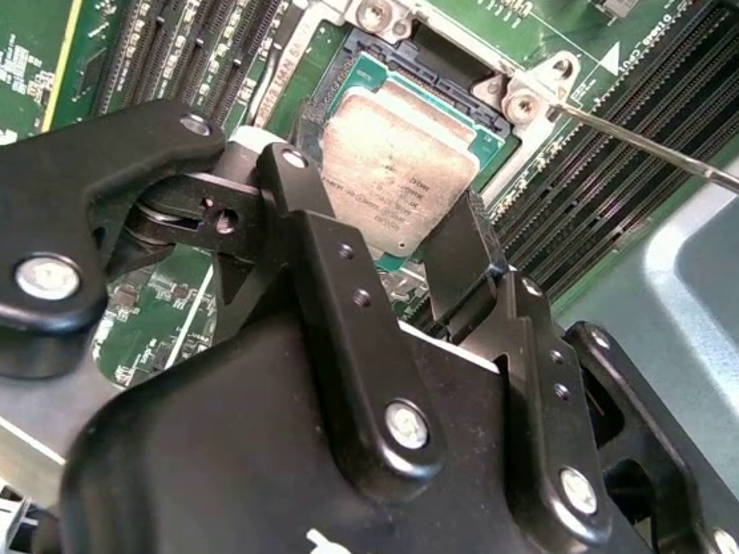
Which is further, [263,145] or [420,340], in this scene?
[263,145]

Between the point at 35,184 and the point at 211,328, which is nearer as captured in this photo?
the point at 35,184

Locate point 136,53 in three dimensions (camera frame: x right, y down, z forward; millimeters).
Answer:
(-60, -58, 131)

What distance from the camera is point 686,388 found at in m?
0.147

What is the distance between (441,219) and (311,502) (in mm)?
111

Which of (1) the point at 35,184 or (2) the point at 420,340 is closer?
(1) the point at 35,184

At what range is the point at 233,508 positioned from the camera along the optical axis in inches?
2.19

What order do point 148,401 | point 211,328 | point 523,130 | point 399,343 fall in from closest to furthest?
1. point 148,401
2. point 399,343
3. point 523,130
4. point 211,328

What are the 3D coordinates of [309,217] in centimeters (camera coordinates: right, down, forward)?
(-1.1, -1.1, 9.4)

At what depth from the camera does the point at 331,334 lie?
7.6 centimetres

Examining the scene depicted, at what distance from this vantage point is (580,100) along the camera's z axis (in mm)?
146

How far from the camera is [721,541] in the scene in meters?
0.087

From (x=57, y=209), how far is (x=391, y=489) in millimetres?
58

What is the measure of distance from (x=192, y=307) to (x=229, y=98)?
0.272ft

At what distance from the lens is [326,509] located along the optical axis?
0.061 m

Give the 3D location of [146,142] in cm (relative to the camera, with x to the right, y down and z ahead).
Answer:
(-4.0, -2.4, 9.3)

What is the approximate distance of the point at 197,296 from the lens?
7.45 inches

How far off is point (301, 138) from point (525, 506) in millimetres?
99

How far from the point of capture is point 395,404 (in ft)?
0.229

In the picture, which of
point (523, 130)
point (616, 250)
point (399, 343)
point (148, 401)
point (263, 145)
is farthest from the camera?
point (616, 250)

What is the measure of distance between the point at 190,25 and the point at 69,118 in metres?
0.038

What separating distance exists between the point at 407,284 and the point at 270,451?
0.124 meters

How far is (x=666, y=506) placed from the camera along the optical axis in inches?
3.78
